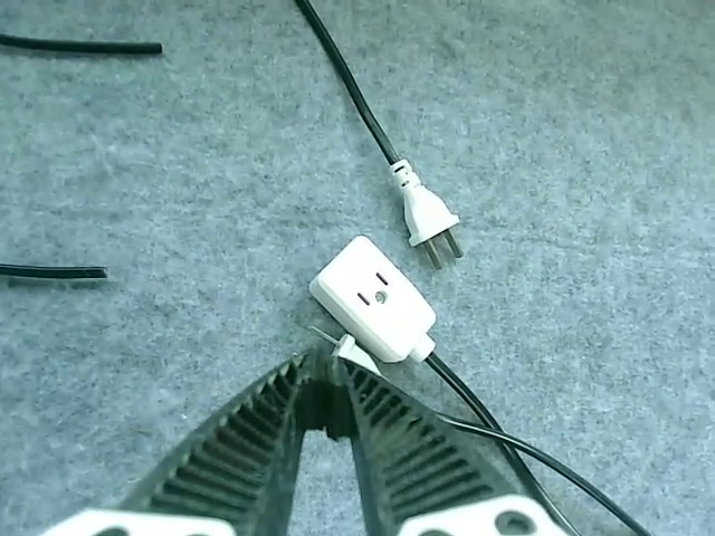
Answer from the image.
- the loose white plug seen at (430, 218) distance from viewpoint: 23.1 centimetres
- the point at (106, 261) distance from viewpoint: 19.9 centimetres
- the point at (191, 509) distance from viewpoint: 7.7 centimetres
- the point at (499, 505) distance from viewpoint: 8.0 centimetres
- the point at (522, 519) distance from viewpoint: 7.7 centimetres
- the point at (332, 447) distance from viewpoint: 20.4 centimetres
